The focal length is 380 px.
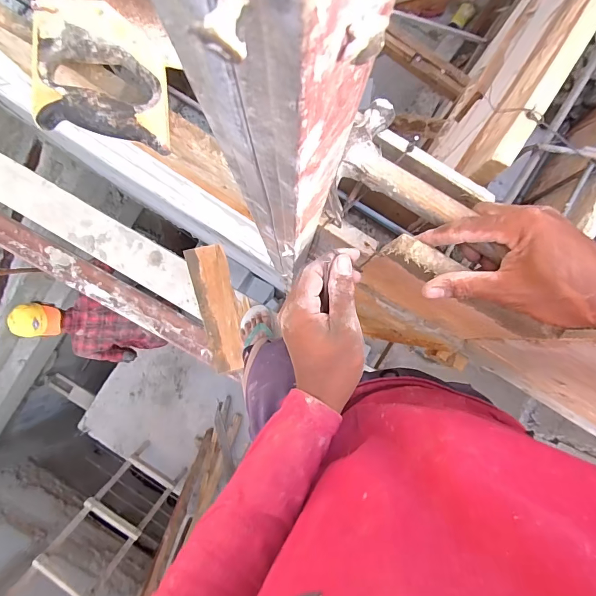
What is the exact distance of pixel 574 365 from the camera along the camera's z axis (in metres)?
0.344

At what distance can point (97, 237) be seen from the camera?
53.41 inches

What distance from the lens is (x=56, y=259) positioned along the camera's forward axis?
1.357 m

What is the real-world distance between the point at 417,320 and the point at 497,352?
0.096 m

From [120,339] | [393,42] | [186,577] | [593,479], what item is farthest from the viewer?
[120,339]

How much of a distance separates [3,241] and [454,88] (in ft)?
5.767

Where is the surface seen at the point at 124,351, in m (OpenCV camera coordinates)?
(-1.094, 0.335, 2.427)

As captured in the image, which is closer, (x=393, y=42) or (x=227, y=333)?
(x=227, y=333)

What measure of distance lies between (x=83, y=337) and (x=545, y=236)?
2.354 m

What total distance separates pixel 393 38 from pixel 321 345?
161.3 cm

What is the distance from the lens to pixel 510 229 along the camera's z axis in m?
0.275

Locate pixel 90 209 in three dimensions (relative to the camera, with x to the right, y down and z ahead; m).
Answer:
(-0.732, -0.312, 1.356)

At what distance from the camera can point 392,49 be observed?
1497 mm

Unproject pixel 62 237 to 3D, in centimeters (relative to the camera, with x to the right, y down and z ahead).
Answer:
(-83.3, -21.3, 136.1)

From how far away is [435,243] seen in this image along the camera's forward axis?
1.025 feet

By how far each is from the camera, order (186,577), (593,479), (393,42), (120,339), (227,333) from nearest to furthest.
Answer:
1. (593,479)
2. (186,577)
3. (227,333)
4. (393,42)
5. (120,339)

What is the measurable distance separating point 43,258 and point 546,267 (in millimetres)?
1520

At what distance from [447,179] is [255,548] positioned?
1.212 ft

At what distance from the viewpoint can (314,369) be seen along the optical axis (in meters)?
0.328

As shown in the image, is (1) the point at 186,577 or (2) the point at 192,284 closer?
(1) the point at 186,577

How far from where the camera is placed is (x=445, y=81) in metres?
1.484

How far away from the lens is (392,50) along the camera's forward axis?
1497mm

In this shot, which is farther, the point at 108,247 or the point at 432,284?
the point at 108,247
